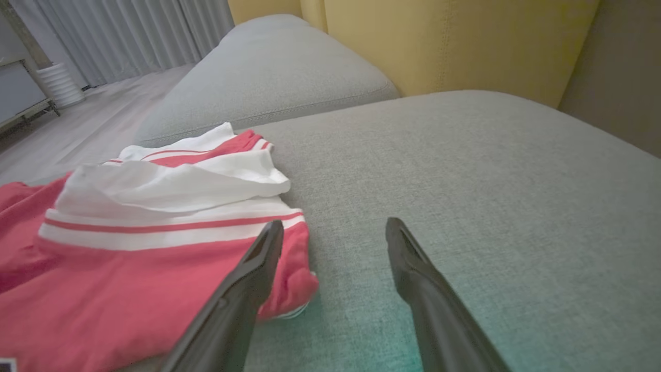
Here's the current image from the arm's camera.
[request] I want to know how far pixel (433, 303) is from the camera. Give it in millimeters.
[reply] 71
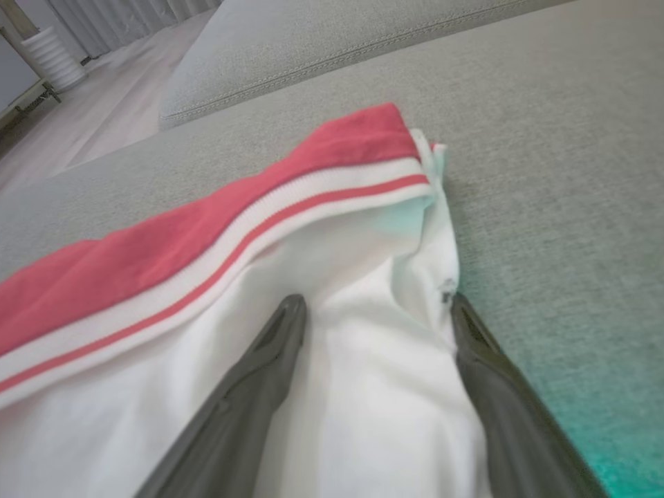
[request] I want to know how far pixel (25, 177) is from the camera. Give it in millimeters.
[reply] 1645
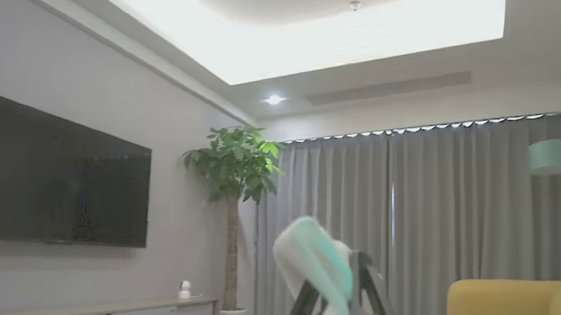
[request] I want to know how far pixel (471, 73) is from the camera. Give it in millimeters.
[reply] 3283
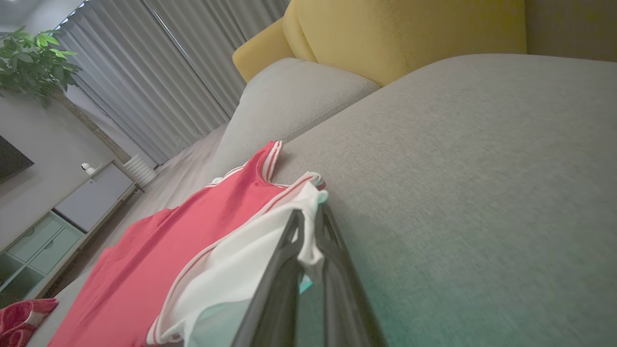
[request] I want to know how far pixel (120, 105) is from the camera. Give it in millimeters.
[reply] 3227
